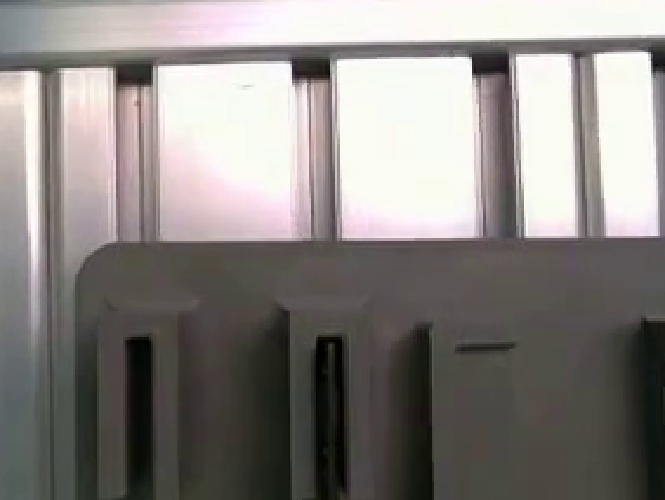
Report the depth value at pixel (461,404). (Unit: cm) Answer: It's about 19.2 centimeters away.
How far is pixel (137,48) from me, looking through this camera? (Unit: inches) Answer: Approximately 8.1 inches.
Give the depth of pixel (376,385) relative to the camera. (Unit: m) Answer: Its depth is about 0.199 meters.
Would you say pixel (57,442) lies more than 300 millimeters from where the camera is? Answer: no
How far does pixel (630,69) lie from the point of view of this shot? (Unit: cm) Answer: It's about 21.7 centimeters away.
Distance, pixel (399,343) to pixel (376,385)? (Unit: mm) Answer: I'd say 10 millimeters.
